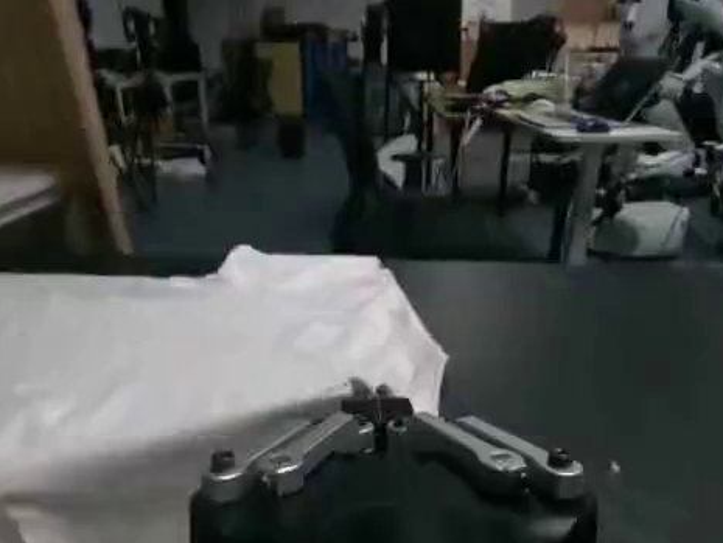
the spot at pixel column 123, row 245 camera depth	1.212 m.
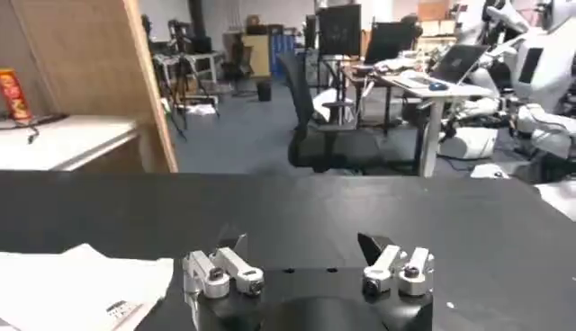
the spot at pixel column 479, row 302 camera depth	0.336 m.
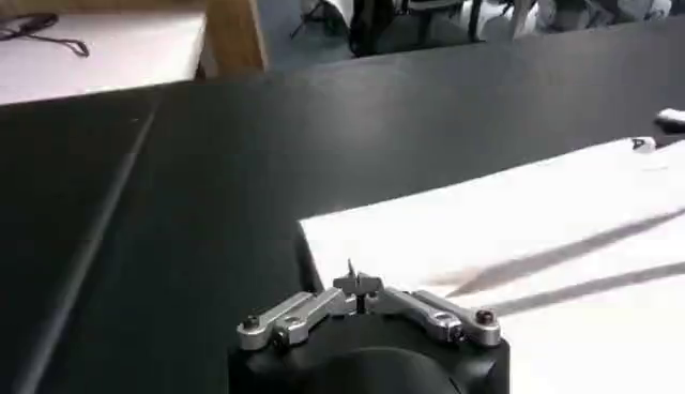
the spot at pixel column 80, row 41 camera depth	0.749 m.
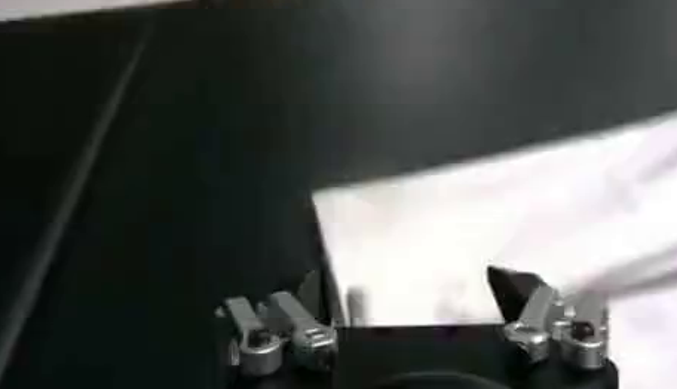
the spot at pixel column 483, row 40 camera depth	0.482 m.
